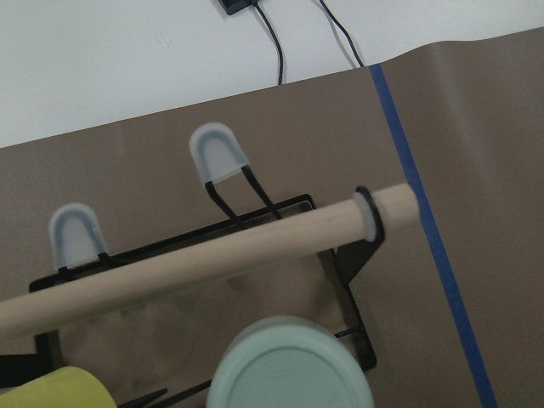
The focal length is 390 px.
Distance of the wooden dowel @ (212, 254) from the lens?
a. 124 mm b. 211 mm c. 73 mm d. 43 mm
a
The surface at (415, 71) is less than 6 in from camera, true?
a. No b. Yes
a
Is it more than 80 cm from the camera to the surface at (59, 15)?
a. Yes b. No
b
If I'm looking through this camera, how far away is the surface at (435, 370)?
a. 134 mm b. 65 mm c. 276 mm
c
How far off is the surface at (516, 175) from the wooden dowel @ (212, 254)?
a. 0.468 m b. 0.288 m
b
